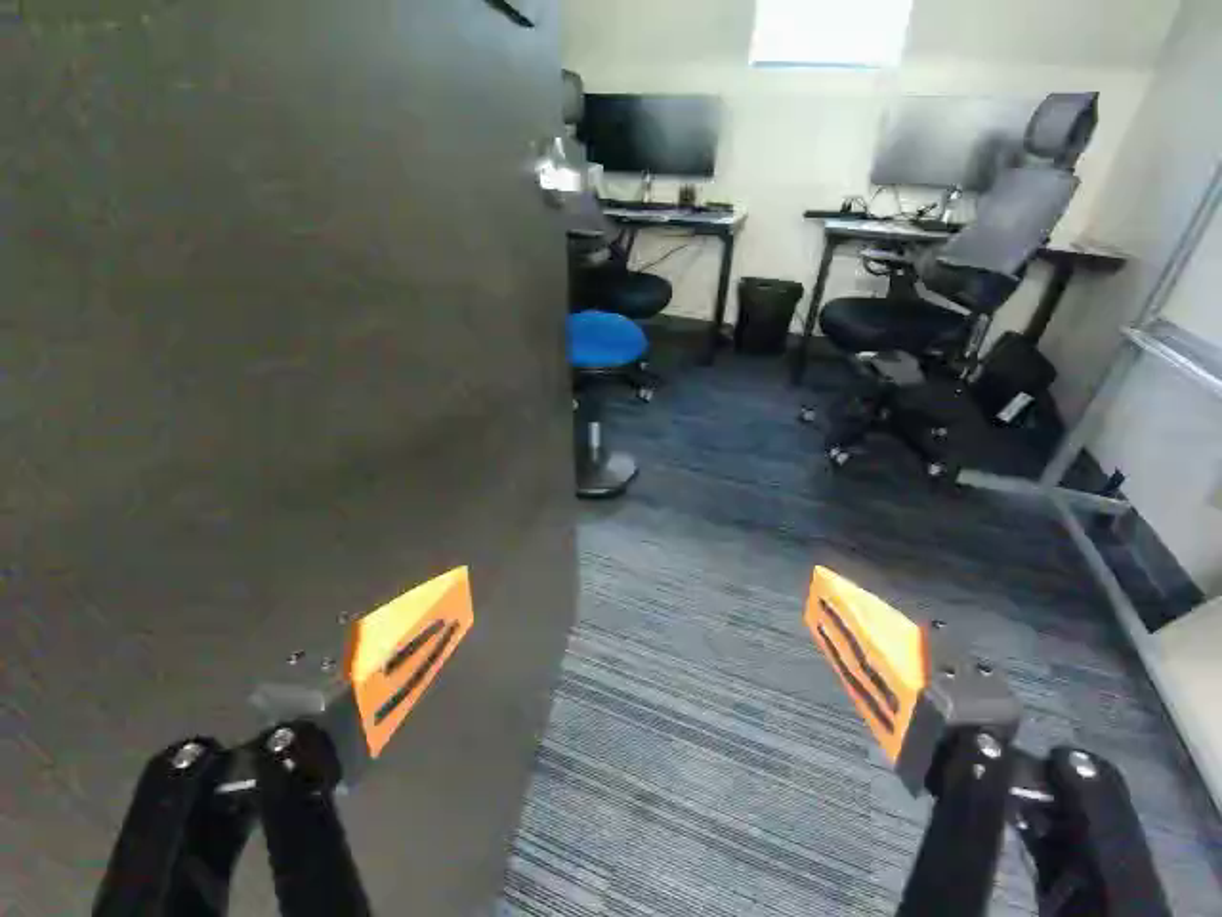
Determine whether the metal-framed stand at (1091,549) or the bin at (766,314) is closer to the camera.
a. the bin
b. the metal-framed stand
b
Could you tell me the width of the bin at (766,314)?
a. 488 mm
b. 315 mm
b
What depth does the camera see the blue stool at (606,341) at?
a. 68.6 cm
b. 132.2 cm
b
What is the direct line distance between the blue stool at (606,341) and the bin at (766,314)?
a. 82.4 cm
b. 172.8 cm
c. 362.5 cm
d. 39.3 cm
b
